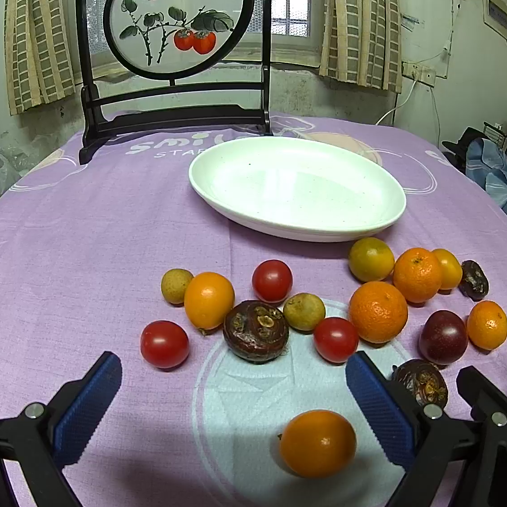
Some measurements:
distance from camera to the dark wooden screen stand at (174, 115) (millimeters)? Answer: 456
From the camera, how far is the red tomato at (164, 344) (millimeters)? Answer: 154
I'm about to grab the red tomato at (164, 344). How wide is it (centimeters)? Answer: 3.0
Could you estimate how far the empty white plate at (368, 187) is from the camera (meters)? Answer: 0.325
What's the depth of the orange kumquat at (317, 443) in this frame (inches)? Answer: 4.0
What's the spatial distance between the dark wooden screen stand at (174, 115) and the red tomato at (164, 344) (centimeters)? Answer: 46.3
